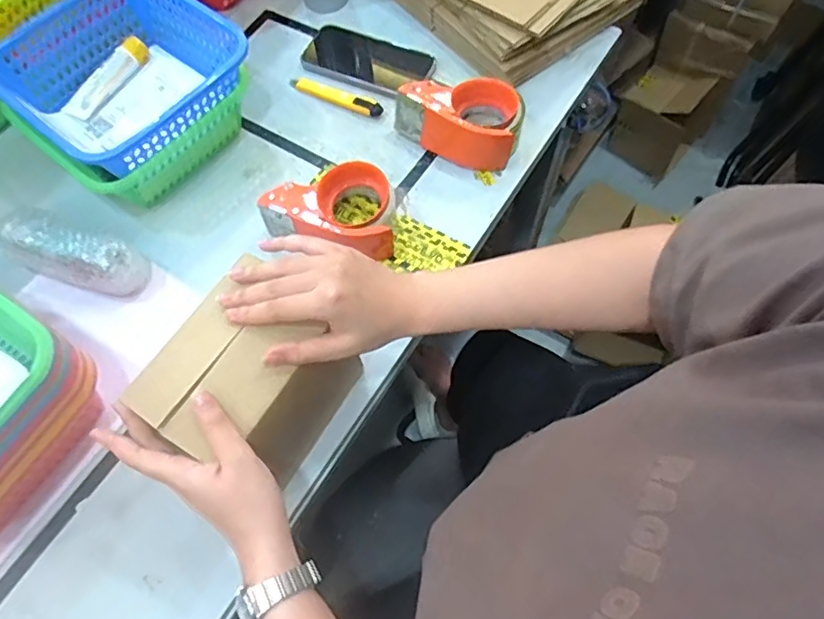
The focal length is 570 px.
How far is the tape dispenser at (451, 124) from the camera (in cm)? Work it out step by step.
Opposite edges: (395, 120), (523, 120)
Real span ≈ 15.3 cm
Span in the image = 523 − 395 = 128 px
Distance from the camera = focal length × real span ÷ span in the image = 570 × 15.3 ÷ 128 = 68.1 cm
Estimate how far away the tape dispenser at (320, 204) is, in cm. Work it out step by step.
Opposite edges: (257, 201), (392, 232)
Real span ≈ 15.3 cm
Span in the image = √((392 − 257)² + (232 − 201)²) = 139 px
Distance from the camera = focal length × real span ÷ span in the image = 570 × 15.3 ÷ 139 = 62.7 cm
